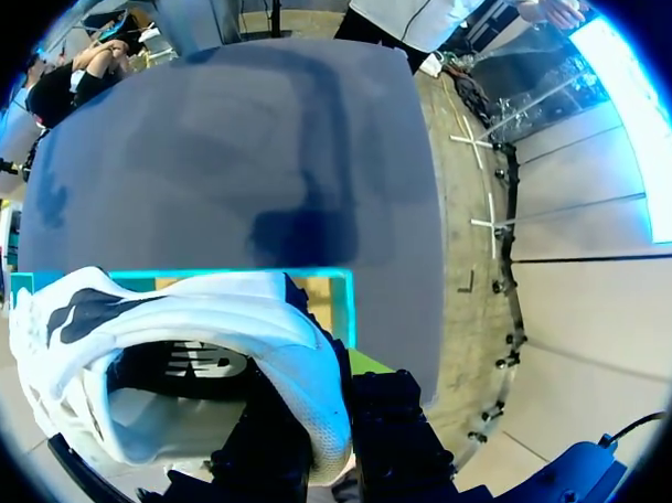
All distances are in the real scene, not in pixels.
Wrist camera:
Q: distance between point <305, 91> and point <355, 149>? -> approx. 7.6 inches
Is point <336, 280> or point <364, 207> the nearer one? -> point <336, 280>
camera to point <305, 91> distance pls -> approx. 17.3 inches
How far off is point <355, 149> from whoever took this picture? -> approx. 17.6 inches
